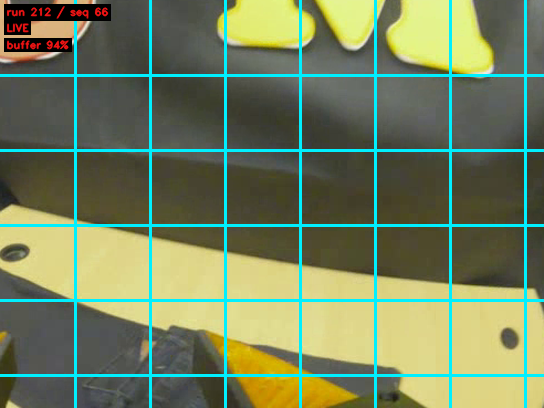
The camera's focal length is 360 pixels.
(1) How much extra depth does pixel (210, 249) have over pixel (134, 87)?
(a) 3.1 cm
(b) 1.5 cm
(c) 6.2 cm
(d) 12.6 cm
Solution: (d)
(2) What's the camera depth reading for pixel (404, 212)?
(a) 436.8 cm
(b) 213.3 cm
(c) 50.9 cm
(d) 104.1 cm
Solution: (c)
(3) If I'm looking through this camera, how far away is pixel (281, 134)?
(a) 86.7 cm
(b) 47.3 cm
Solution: (b)
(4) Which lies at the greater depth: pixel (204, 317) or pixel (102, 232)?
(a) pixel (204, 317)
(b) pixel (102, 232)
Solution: (b)
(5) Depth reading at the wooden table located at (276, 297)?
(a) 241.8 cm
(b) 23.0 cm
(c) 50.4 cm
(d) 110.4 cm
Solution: (c)
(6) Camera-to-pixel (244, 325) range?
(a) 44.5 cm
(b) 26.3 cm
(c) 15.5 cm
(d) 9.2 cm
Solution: (a)
